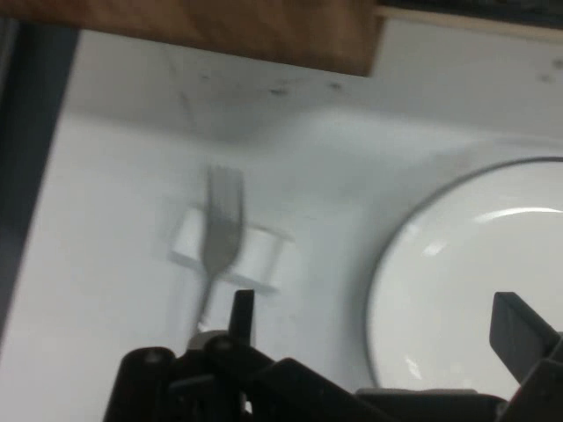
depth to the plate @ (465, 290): 0.296 m
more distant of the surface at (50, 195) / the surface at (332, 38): the surface at (50, 195)
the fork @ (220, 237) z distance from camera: 0.342 m
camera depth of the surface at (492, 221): 0.296 m
